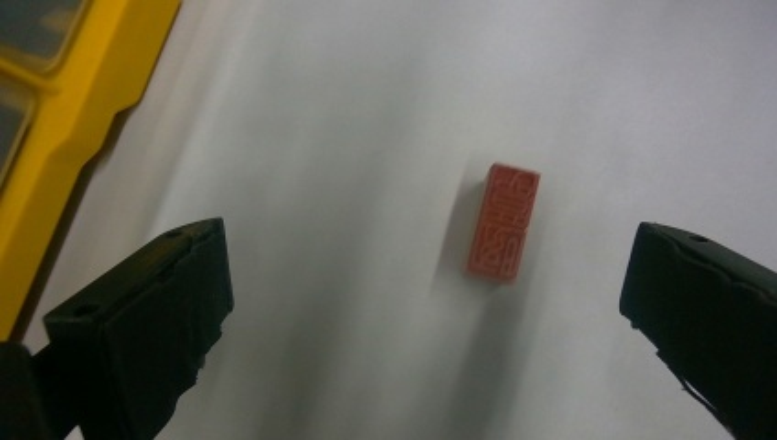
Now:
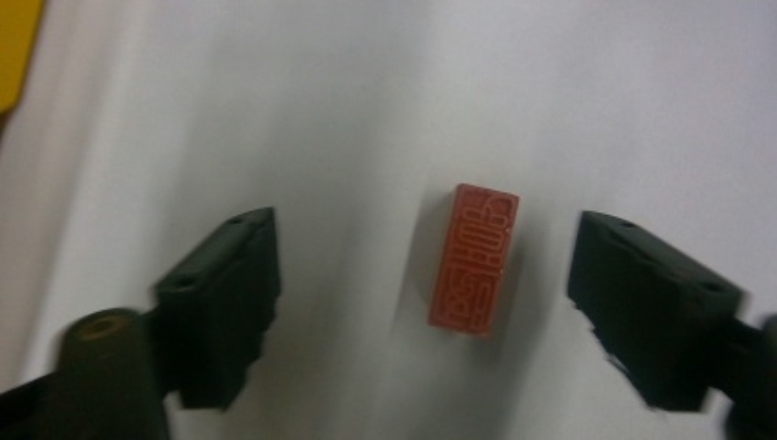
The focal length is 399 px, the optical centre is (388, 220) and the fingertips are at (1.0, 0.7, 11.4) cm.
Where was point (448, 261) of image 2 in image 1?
[483, 221]
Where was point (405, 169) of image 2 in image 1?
[449, 154]
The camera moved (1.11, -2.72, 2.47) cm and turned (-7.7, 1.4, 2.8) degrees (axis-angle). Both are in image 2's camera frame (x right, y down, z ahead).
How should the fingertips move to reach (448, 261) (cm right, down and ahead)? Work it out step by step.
Match in image 1: (483, 221)
Lens distortion: small
Corrected for the turn = (483, 221) rotated by (7.7, -1.4, -2.8) degrees = (472, 163)
Disparity in y = 163 - 261 = -98 px
Pixels from centre = 163 - 220 = -57 px
Depth = (focal length * move down - pixels from centre * move ahead) / disparity = (399 * (-2.72) - (-57) * 2.47) / (-98) = (-1085.28 - (-140.79)) / (-98) = -944.49 / (-98) = 9.6 cm
Right of the camera = (x - centre x) * depth / focal length = (448 - 388) * 9.6 / 399 = 1.4 cm
Down from the camera = (y - centre y) * depth / focal length = (261 - 220) * 9.6 / 399 = 1.0 cm
Offset = (right, down, depth) - fingertips = (1.4, 1.0, 9.6) - (1.0, 0.7, 11.4) = (0.4, 0.3, -1.8) cm
Between the fingers? yes
